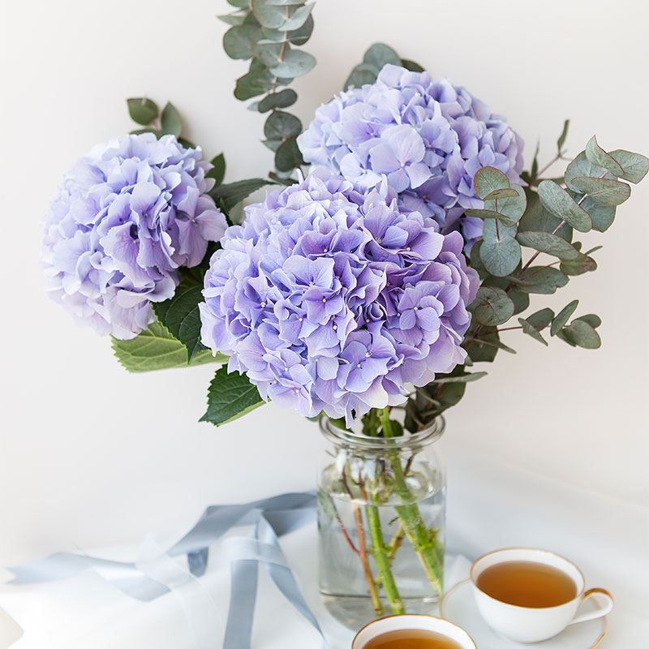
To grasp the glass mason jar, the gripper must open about 10 centimeters.
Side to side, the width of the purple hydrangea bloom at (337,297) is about 17 centimeters.
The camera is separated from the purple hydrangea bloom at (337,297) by 74 centimeters.
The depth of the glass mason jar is 93 centimeters.
